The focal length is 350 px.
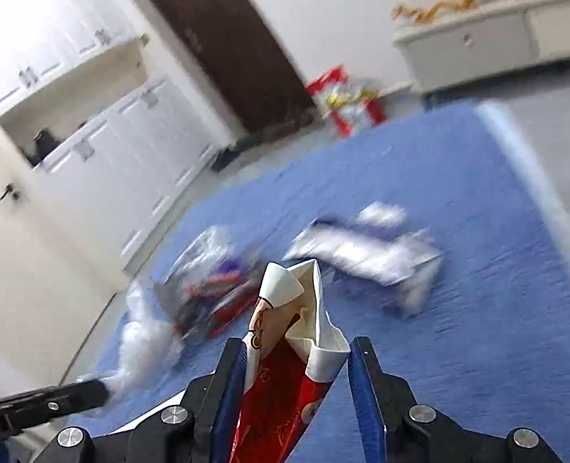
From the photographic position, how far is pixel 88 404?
0.587ft

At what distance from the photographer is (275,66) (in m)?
2.60

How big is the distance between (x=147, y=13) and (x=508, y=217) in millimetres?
3153

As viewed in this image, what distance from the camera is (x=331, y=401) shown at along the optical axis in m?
0.22

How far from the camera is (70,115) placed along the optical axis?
209.4 cm

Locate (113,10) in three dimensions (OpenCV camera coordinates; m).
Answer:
(-1.450, -1.895, 2.285)

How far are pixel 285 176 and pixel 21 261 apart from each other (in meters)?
1.91

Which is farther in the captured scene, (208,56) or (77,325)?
(208,56)

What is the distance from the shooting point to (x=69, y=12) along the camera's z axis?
1921 mm

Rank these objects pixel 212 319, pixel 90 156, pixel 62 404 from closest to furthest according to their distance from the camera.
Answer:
pixel 62 404 < pixel 212 319 < pixel 90 156

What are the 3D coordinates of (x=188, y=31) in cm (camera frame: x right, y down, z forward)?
(-83.5, -174.1, 261.4)

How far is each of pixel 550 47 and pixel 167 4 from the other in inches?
111.02

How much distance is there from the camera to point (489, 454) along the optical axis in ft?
0.19

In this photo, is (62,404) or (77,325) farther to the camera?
(77,325)

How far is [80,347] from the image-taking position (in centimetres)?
182.0

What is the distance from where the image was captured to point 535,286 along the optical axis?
184mm

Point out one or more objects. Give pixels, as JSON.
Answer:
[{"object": "bag", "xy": [142, 353]}]

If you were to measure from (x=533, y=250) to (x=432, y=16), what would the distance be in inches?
64.09
